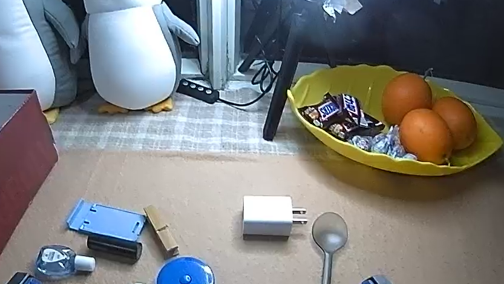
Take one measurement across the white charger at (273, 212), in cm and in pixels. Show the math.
True span ≈ 4.0 cm
Opposite edges: (273, 196), (273, 237)
Span in the image = 237 − 196 = 41 px
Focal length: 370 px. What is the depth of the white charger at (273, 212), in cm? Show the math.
Depth = focal length × true span ÷ span in the image = 370 × 4.0 ÷ 41 = 36.1 cm
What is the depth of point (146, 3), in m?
0.430
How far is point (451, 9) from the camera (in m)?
0.462
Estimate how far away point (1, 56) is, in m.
0.437
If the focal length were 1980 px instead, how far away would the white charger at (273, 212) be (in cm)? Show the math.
Depth = focal length × true span ÷ span in the image = 1980 × 4.0 ÷ 41 = 193.2 cm
